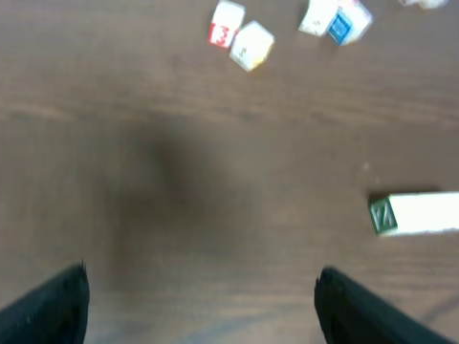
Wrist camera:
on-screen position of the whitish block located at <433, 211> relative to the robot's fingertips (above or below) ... above
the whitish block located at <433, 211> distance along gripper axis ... 0.161 m
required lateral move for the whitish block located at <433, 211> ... right
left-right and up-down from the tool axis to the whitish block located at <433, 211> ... 0.206 m right, 0.080 m down
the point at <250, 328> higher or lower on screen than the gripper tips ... lower
